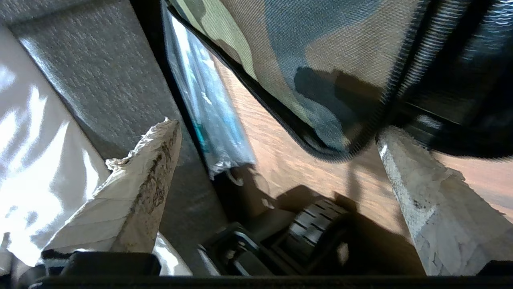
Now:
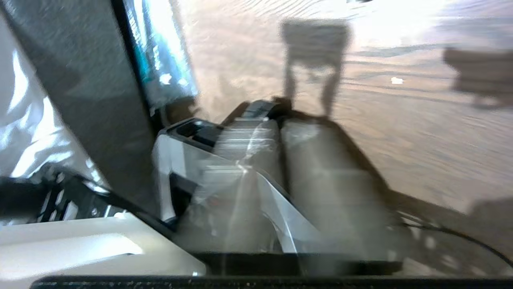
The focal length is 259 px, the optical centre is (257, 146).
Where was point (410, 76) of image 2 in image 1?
out of view
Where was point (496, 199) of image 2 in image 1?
out of view
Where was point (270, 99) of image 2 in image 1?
[331, 196]
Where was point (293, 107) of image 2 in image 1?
[359, 211]
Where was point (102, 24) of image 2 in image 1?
[160, 104]
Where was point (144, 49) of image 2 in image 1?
[200, 121]
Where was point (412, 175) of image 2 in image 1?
out of view
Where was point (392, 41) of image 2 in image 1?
out of view
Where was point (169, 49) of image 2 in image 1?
[224, 120]
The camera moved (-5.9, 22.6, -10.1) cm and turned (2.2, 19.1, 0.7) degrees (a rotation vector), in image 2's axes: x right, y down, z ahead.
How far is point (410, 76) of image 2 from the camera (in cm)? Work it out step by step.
Same point in image 1: out of view, so can't triangulate
Depth by eye ≈ 42.9 cm
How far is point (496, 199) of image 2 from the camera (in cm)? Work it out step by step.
Same point in image 1: out of view, so can't triangulate
Depth by eye ≈ 44.4 cm
